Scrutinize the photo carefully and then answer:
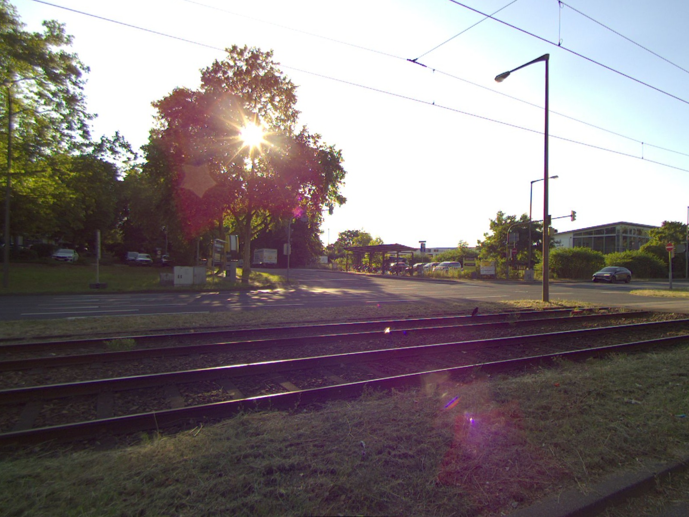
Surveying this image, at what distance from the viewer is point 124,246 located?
6111 centimetres

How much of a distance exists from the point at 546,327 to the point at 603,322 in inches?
92.7

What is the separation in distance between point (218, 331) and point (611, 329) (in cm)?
941

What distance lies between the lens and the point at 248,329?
31.1 feet

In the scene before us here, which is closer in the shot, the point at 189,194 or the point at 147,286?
the point at 147,286

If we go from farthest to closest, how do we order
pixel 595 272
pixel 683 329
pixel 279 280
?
pixel 595 272 > pixel 279 280 > pixel 683 329

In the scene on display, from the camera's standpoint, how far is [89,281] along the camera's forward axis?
23.8 m

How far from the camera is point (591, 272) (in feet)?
146

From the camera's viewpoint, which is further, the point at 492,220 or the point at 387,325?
the point at 492,220

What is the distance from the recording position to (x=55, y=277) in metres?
25.7

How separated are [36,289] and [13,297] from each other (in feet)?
16.0

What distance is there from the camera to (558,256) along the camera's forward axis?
49843mm

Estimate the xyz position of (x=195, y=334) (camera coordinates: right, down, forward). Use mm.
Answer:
(-3121, 1532, 8889)

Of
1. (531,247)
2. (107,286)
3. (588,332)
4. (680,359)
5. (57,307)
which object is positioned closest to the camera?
(680,359)

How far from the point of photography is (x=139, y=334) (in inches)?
332

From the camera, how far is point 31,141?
24.3m

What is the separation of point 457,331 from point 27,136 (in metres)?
25.5

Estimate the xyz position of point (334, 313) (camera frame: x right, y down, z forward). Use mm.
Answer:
(-266, 1441, 11548)

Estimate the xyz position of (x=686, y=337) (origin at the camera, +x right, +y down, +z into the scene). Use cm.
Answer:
(743, 164, 912)

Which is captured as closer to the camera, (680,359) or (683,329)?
(680,359)

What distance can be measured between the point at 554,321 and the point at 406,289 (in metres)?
13.5

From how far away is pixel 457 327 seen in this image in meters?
10.3

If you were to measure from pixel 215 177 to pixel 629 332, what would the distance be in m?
33.0
